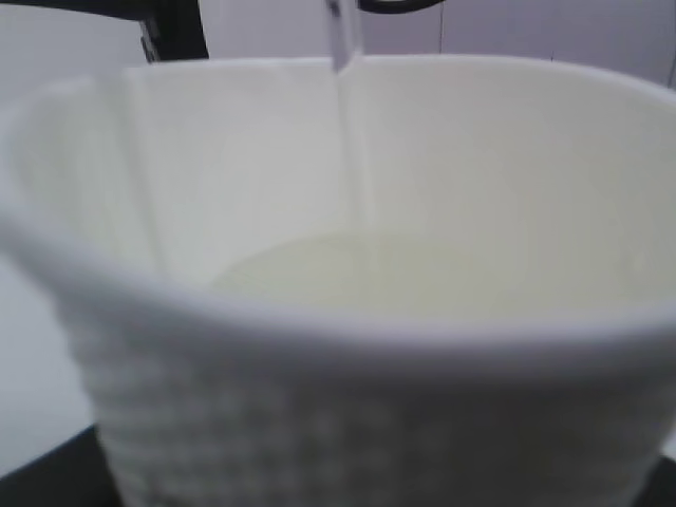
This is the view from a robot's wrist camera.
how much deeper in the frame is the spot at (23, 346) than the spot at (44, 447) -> Approximately 0.082 m.
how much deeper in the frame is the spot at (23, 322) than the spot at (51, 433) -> Approximately 0.098 m.
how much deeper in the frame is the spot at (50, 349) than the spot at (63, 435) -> Approximately 0.071 m.
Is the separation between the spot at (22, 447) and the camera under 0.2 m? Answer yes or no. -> No.
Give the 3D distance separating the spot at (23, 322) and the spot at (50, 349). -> Approximately 0.050 m.
